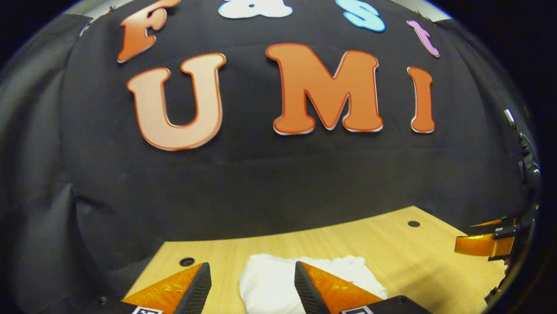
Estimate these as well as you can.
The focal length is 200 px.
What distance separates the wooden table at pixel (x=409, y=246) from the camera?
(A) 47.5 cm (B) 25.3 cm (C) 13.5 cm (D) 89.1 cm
(A)
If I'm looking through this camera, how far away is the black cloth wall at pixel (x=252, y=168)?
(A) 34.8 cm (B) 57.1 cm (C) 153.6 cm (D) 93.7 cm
(B)
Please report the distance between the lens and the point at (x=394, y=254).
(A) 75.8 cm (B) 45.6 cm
(B)
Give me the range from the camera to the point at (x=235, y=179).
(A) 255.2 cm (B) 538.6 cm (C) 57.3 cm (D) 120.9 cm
(C)
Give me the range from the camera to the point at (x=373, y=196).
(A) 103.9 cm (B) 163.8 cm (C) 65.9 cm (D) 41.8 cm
(C)
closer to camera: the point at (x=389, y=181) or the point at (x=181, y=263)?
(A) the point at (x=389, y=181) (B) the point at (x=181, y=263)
(B)
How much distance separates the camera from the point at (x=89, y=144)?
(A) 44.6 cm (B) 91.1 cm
(A)
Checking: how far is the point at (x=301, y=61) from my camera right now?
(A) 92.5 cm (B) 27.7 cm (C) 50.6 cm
(C)
